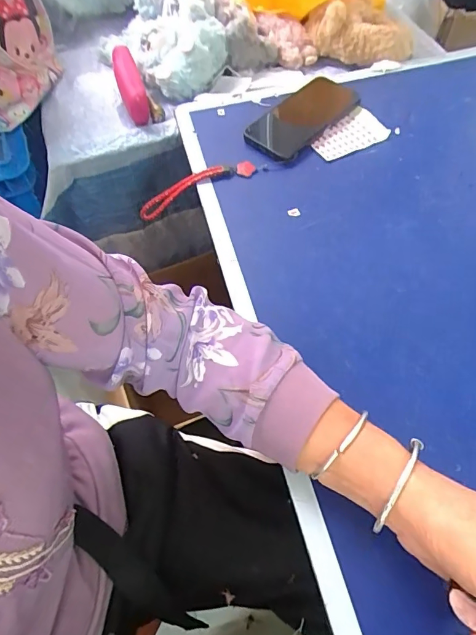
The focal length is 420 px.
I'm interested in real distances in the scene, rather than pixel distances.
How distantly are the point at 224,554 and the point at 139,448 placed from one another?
140mm

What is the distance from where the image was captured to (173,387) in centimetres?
35.8

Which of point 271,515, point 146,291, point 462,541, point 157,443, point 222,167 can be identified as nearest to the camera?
point 462,541

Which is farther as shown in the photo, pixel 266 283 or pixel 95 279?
pixel 266 283

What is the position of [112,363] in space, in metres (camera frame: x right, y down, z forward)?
(-0.099, 0.036, 0.330)

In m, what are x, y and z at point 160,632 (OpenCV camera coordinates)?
(-0.137, 0.560, 0.749)

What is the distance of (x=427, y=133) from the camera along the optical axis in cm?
56.0

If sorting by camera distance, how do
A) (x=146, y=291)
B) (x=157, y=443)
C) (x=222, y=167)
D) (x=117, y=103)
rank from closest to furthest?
1. (x=146, y=291)
2. (x=157, y=443)
3. (x=222, y=167)
4. (x=117, y=103)

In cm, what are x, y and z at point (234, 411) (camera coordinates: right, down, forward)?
(-0.3, 7.4, 33.2)

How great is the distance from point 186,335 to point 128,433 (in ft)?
0.659

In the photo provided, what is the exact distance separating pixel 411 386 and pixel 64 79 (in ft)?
2.270

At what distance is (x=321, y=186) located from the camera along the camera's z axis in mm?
512

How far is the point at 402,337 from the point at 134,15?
2.226ft

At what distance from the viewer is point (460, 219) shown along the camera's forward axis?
0.486 metres

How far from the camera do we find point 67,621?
1.157ft

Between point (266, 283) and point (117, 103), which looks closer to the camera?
point (266, 283)

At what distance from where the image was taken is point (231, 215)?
492mm

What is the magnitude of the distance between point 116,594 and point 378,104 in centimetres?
64.3

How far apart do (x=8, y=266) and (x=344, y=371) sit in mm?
292

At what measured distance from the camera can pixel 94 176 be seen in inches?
24.29

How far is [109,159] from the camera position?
23.44 inches

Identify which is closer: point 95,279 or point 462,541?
point 462,541

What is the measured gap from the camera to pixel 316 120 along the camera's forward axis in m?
0.682
